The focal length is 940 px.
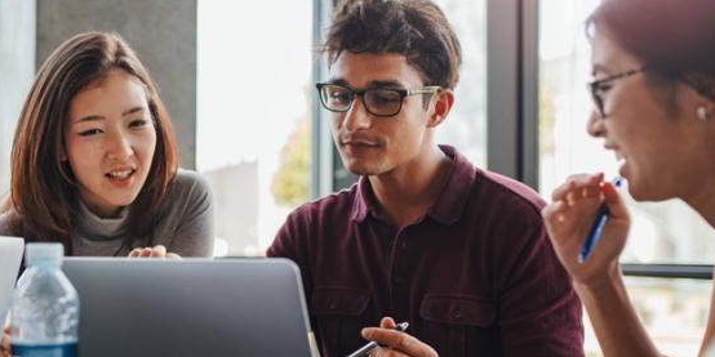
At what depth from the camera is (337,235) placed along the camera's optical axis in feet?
6.50

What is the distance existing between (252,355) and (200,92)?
2434mm

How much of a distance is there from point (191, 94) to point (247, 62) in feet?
1.68

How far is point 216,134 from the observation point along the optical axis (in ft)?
12.1

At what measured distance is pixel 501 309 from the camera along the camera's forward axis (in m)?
1.78

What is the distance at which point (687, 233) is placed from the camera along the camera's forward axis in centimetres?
278

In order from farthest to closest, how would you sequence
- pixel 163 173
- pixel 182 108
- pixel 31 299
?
pixel 182 108
pixel 163 173
pixel 31 299

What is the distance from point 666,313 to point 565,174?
0.52 meters

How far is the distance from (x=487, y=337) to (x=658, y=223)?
1239mm

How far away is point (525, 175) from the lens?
2.96 m

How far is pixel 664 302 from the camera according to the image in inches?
113

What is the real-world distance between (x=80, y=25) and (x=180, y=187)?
120cm

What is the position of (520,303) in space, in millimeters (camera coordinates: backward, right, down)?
(-1753, 305, 234)

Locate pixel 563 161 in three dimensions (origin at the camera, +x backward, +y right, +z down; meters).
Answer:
(-2.97, 0.65, -0.05)

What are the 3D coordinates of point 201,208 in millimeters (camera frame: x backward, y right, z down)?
(-2242, -372, 71)

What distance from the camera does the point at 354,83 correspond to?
1.94 meters

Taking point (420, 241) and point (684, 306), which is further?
point (684, 306)

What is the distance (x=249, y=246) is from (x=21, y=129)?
170 cm

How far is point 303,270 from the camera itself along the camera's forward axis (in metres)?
1.98

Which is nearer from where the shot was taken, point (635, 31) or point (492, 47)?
point (635, 31)

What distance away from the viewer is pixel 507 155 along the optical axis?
298cm

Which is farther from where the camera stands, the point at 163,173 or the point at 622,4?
the point at 163,173

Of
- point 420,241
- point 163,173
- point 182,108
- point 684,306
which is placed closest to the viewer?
point 420,241
